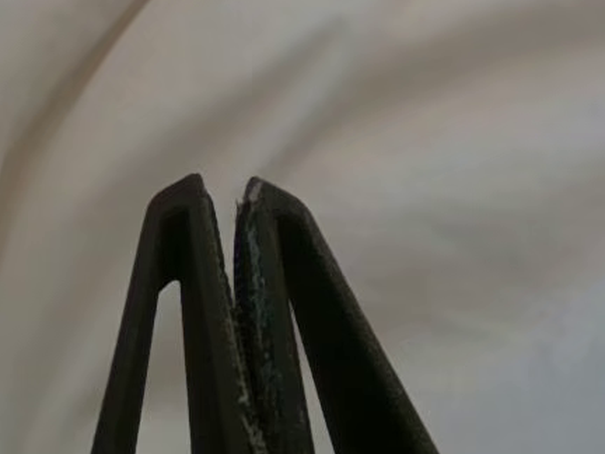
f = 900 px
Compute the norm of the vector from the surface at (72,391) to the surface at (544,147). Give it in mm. The distance from the surface at (72,391) to the surface at (544,147) is 121 millimetres.
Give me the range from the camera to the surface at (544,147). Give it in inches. The z-distance from the camera to the surface at (544,147) is 8.7 inches.
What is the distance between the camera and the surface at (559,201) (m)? The camera is separated from the surface at (559,201) by 0.215 metres.
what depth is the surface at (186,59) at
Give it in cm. The distance between the lens and the surface at (186,59) is 21.3 centimetres.
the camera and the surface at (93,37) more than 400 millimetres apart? No
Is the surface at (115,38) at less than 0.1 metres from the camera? No
